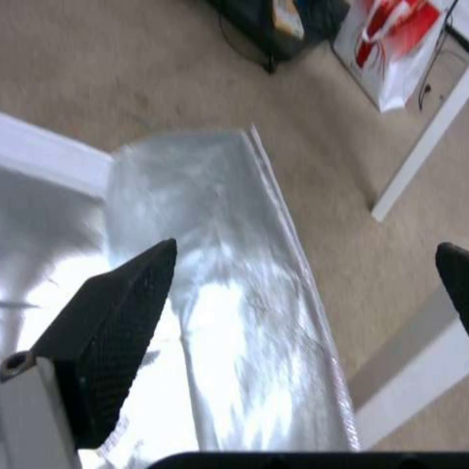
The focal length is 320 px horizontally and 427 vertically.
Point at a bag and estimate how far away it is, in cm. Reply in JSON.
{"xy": [386, 40], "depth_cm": 102.6}
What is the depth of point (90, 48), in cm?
67.1
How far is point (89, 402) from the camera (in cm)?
6.6
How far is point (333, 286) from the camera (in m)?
0.601
